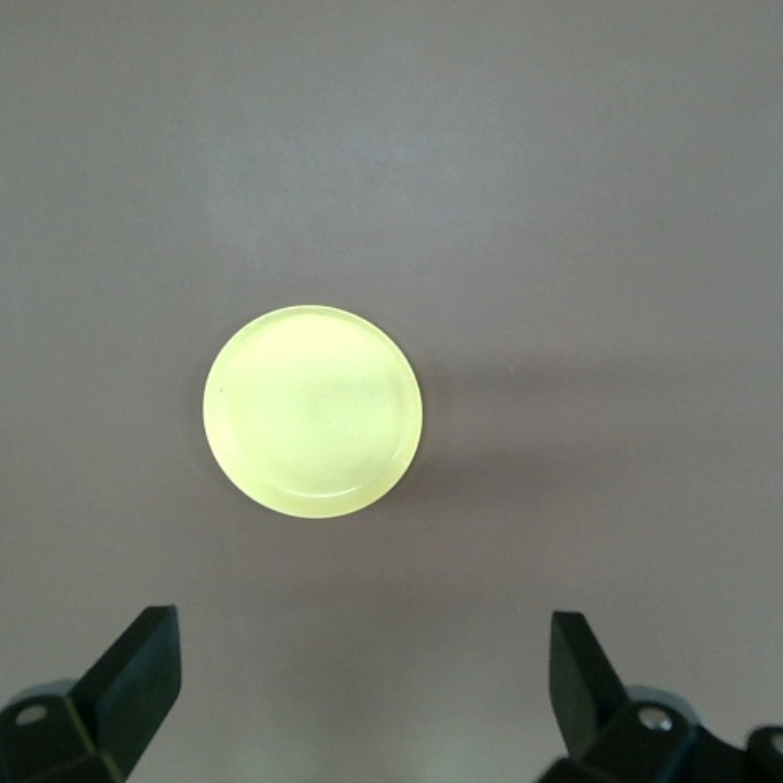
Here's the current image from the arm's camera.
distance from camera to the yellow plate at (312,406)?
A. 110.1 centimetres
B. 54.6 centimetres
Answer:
B
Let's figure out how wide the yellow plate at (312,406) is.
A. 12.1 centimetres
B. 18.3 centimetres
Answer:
B
